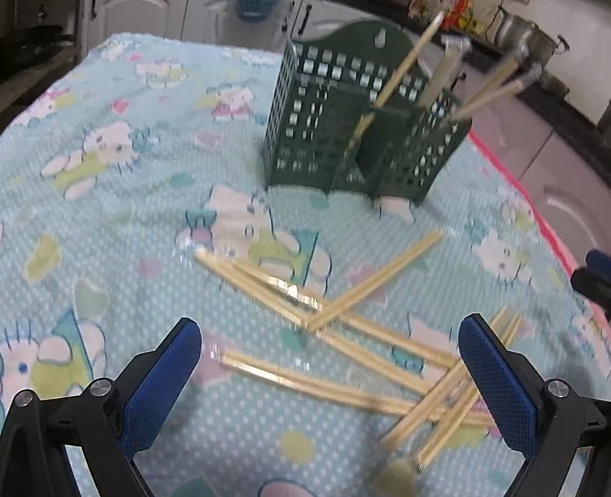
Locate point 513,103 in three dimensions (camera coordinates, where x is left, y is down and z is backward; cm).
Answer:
(-48.3, -33.8, -57.0)

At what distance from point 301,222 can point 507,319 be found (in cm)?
20.8

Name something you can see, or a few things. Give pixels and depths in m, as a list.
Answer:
- light blue cartoon-cat cloth [85,197]: 0.208 m
- dark green lattice utensil holder [352,135]: 0.251 m

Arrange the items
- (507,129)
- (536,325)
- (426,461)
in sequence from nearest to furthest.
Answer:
(426,461)
(536,325)
(507,129)

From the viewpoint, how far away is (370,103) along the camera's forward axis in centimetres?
23.0

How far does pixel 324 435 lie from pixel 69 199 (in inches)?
9.81

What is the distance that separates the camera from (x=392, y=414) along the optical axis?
0.547 feet

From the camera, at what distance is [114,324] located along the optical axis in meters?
0.156

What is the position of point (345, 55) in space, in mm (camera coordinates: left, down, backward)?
(-35, -181, -257)

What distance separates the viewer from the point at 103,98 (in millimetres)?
308

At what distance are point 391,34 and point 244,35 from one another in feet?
3.132

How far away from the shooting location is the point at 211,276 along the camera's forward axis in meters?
0.200

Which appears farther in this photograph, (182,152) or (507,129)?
(507,129)

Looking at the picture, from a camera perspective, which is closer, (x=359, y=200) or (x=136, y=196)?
(x=136, y=196)

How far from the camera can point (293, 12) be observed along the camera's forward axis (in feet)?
2.967

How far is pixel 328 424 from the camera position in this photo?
15.7 cm

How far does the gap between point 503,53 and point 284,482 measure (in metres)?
1.039

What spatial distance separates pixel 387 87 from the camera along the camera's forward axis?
269mm
